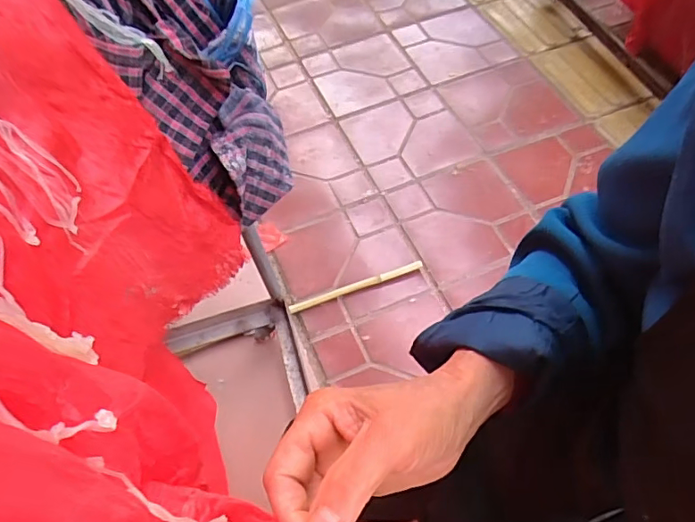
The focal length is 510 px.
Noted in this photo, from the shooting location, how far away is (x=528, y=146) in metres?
1.419

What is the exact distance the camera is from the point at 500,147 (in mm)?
1411

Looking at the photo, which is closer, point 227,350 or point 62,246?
point 62,246

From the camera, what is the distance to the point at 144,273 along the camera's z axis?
425 mm

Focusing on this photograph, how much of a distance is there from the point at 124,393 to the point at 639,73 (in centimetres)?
167.4

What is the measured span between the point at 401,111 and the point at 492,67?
15.23 inches

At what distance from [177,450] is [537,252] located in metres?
0.287

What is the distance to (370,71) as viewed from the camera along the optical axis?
5.343ft

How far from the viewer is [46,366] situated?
22.0 centimetres

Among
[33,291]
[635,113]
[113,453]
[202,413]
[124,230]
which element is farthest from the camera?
[635,113]

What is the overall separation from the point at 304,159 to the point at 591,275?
46.24 inches

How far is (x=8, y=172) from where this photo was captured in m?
0.303

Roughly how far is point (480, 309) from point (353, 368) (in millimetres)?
759

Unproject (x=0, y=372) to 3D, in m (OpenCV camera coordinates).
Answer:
(-0.133, 0.043, 0.196)

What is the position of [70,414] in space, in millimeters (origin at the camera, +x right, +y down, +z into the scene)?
(-124, 69, 227)

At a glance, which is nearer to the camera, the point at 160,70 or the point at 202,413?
the point at 160,70

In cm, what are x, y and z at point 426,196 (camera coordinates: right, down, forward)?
(19.8, -16.1, 130.0)

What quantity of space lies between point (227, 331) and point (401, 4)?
1447 millimetres

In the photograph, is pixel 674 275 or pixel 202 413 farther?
pixel 202 413

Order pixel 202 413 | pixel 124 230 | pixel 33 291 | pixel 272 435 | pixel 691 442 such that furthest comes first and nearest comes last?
pixel 272 435 → pixel 202 413 → pixel 124 230 → pixel 33 291 → pixel 691 442

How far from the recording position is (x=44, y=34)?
0.332 m

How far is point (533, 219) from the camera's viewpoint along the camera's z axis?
1.277 metres

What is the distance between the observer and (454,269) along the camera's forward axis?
3.857 ft
